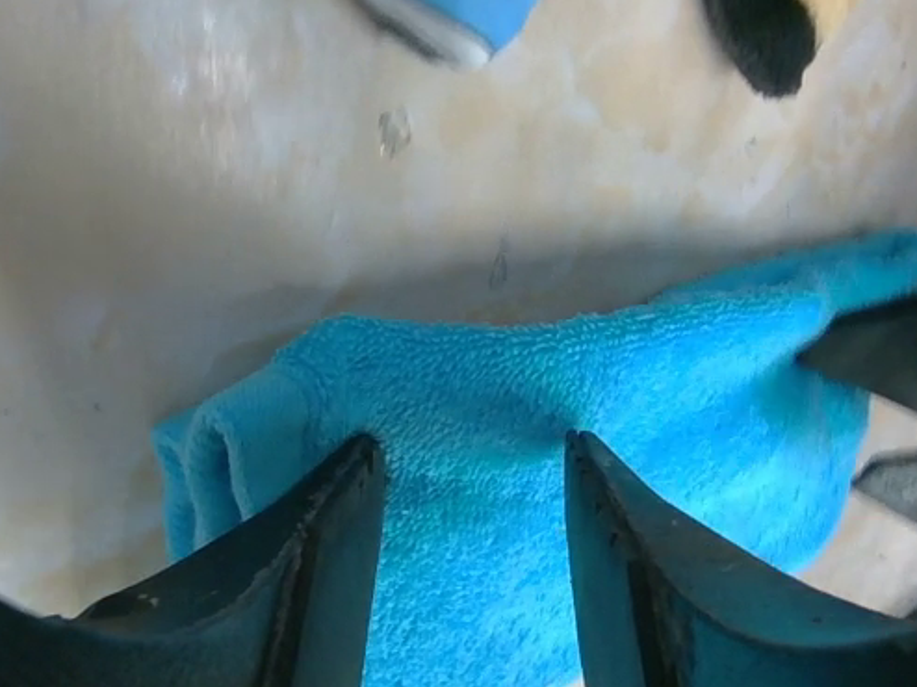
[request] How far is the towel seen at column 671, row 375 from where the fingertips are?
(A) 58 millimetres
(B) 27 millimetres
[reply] (A)
